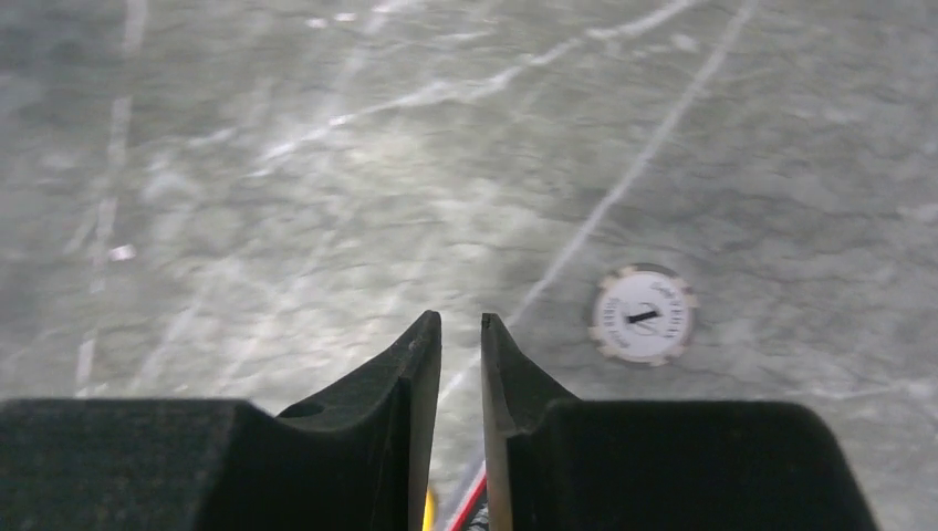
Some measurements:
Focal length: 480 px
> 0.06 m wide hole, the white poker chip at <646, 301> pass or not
yes
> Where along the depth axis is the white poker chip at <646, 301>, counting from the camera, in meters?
Estimated at 0.18 m.
